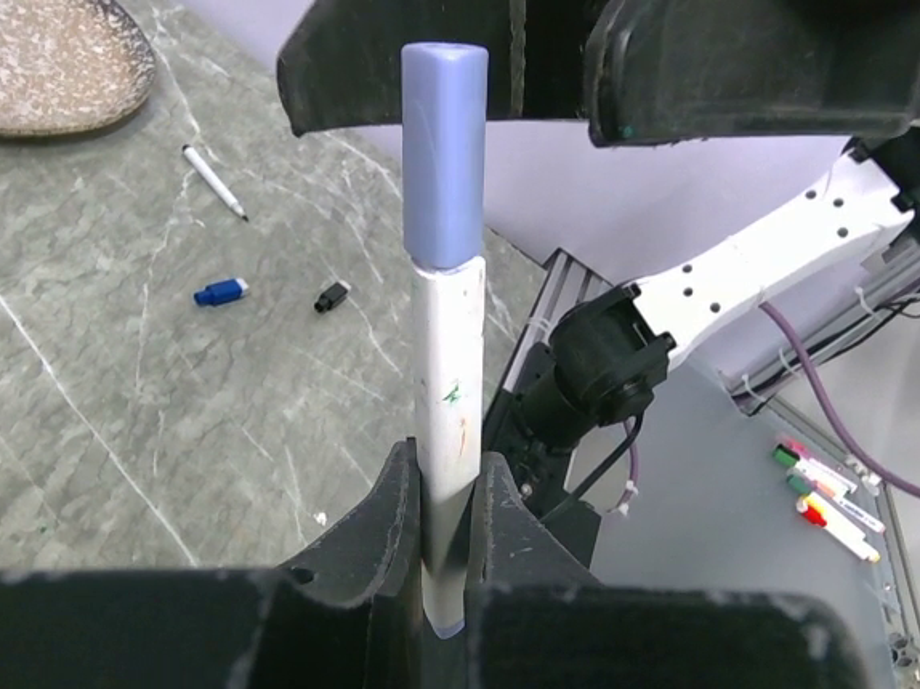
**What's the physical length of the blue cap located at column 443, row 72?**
about 3.1 centimeters

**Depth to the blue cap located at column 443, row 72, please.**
about 8.3 centimeters

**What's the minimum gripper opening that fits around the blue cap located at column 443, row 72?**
about 1.2 centimeters

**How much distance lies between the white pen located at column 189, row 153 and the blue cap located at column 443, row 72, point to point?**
about 53.2 centimeters

